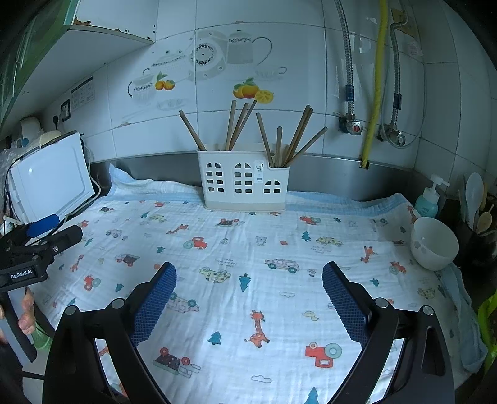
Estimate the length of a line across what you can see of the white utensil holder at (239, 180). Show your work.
Physical span ≈ 18.7 cm
Opposite edges: (201, 178), (288, 177)
Apparent span = sqrt((288 - 201)^2 + (178 - 177)^2) = 87 px
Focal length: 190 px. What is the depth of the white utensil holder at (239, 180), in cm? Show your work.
Distance = focal length * physical span / apparent span = 190 * 18.7 / 87 = 40.8 cm
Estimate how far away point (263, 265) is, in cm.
29.8
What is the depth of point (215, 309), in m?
0.23
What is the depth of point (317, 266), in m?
0.29
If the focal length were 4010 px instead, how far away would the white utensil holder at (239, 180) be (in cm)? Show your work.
Distance = focal length * physical span / apparent span = 4010 * 18.7 / 87 = 861.9 cm
